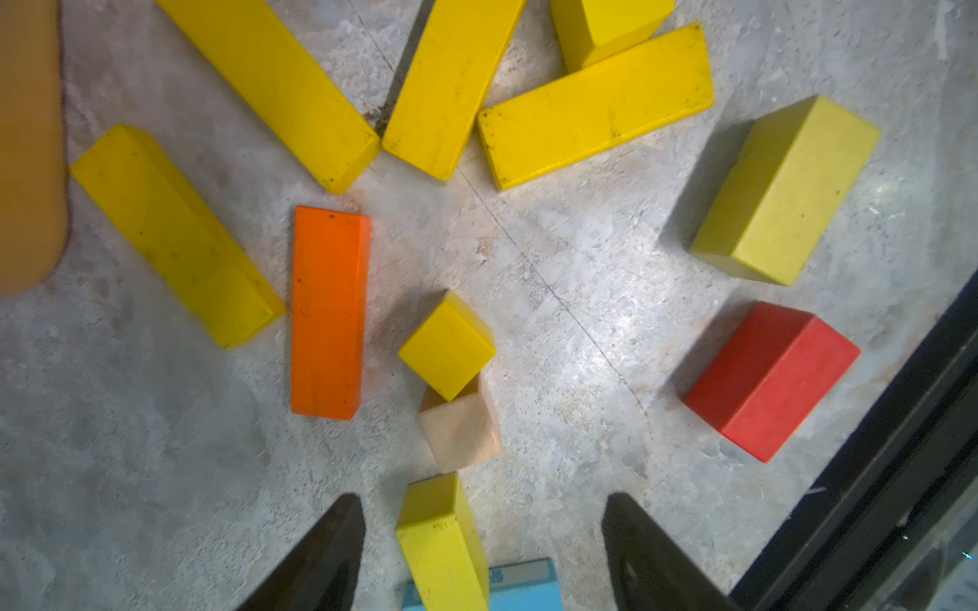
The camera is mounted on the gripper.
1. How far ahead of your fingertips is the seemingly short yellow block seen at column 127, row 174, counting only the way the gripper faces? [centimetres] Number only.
8.4
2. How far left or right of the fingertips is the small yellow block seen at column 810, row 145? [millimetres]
right by 119
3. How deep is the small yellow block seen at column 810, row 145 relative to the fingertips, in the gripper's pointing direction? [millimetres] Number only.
74
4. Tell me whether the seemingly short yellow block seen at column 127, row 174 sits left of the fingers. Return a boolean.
true
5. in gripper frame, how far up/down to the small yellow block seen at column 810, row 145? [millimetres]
up by 82
